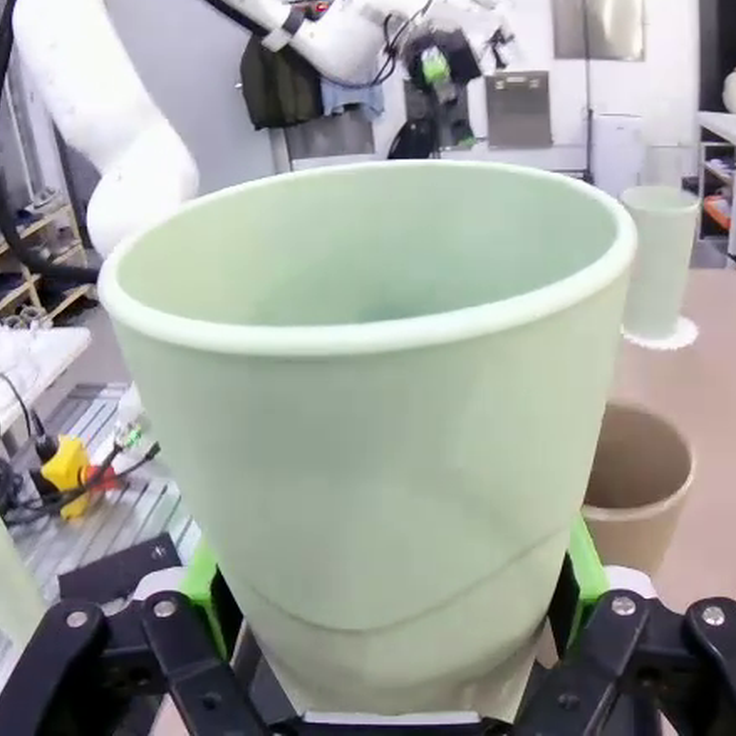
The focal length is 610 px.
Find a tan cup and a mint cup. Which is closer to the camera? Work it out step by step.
Tan cup: pixel (644, 460), depth ≈ 30.2 cm
Mint cup: pixel (369, 349), depth ≈ 5.8 cm
Depths: 5.8 < 30.2
Answer: mint cup
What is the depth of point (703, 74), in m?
3.28
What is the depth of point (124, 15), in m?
3.50
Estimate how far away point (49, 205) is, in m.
2.92
